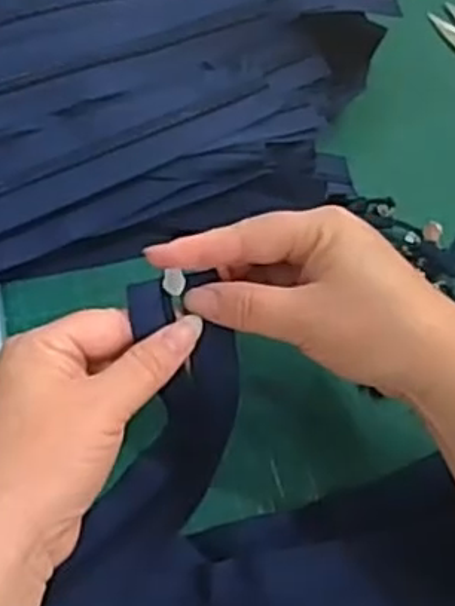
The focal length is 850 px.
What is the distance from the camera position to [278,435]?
1.396ft

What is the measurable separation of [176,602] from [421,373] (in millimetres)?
145

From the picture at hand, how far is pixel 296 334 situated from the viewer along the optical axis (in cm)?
35.9

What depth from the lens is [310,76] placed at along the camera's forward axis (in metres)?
0.498

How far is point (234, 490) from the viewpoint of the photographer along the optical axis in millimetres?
412

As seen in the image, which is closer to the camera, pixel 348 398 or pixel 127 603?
pixel 127 603

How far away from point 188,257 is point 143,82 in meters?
0.131

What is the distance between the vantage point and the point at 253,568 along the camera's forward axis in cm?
39.1

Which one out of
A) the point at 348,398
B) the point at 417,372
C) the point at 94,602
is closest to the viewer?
the point at 417,372

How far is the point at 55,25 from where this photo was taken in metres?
0.443

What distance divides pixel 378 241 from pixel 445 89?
0.199 m

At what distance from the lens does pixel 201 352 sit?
1.304 feet

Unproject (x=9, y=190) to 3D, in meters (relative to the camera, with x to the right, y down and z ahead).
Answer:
(-0.107, -0.057, 0.430)

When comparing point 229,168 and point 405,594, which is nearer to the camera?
point 405,594

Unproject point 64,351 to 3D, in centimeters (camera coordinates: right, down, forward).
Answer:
(-6.6, 1.8, 36.6)

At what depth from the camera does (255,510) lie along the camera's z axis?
0.410 metres

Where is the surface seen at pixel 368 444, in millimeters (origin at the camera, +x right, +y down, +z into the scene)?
(70, 68, 426)

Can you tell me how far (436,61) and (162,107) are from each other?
7.16 inches

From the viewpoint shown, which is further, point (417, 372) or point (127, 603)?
point (127, 603)

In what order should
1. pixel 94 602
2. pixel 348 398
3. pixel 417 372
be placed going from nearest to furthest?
pixel 417 372 → pixel 94 602 → pixel 348 398

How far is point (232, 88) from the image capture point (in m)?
0.481

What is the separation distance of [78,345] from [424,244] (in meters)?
0.197

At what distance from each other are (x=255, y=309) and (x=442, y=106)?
219 millimetres
